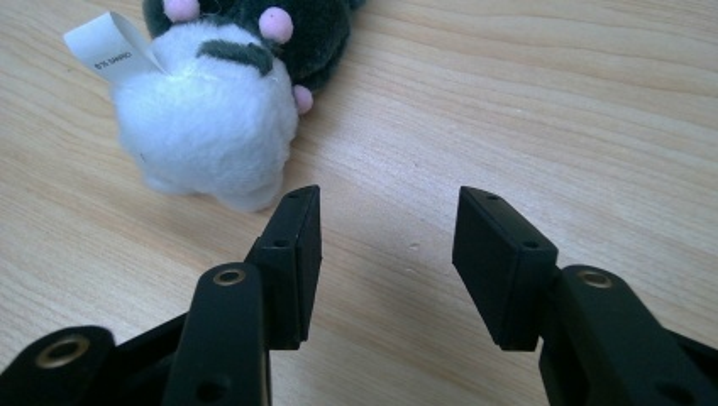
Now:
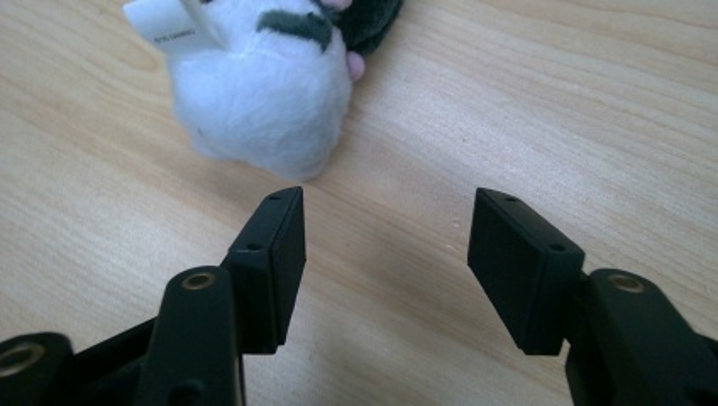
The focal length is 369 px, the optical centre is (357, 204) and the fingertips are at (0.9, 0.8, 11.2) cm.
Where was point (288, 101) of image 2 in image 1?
[226, 119]
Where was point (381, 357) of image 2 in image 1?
[346, 396]
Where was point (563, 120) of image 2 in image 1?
[510, 142]
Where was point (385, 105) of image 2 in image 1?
[338, 138]
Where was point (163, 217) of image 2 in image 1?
[113, 258]
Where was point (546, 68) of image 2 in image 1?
[488, 96]
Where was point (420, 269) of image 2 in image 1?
[381, 296]
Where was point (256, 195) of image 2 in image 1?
[210, 230]
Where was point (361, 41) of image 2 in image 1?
[307, 75]
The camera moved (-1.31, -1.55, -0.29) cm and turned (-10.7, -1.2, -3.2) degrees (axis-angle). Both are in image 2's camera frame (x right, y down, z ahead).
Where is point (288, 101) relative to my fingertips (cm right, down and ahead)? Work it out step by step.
In image 1: (226, 119)
Lens distortion: small
Corrected for the turn = (226, 119) rotated by (10.7, 1.2, 3.2) degrees = (234, 36)
Disparity in y = 36 - 101 = -65 px
Pixels from centre = 36 - 204 = -168 px
Depth = (focal length * move down - pixels from centre * move ahead) / disparity = (369 * (-1.55) - (-168) * (-0.29)) / (-65) = (-571.95 - 48.72) / (-65) = -620.67 / (-65) = 9.5 cm
Right of the camera = (x - centre x) * depth / focal length = (288 - 357) * 9.5 / 369 = -1.8 cm
Down from the camera = (y - centre y) * depth / focal length = (101 - 204) * 9.5 / 369 = -2.7 cm
Offset = (right, down, depth) - fingertips = (-1.8, -2.7, 9.5) - (0.9, 0.8, 11.2) = (-2.7, -3.5, -1.7) cm
Between the fingers? no
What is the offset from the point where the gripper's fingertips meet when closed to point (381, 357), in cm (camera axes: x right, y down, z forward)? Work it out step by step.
In image 1: (346, 396)
Lens distortion: small
Corrected for the turn = (346, 396) rotated by (10.7, 1.2, 3.2) degrees = (346, 315)
Disparity in y = 315 - 357 = -42 px
Pixels from centre = 315 - 204 = 111 px
Depth = (focal length * move down - pixels from centre * move ahead) / disparity = (369 * (-1.55) - 111 * (-0.29)) / (-42) = (-571.95 - (-32.19)) / (-42) = -539.76 / (-42) = 12.9 cm
Right of the camera = (x - centre x) * depth / focal length = (381 - 357) * 12.9 / 369 = 0.8 cm
Down from the camera = (y - centre y) * depth / focal length = (357 - 204) * 12.9 / 369 = 5.3 cm
Offset = (right, down, depth) - fingertips = (0.8, 5.3, 12.9) - (0.9, 0.8, 11.2) = (-0.1, 4.5, 1.7) cm
Between the fingers? no
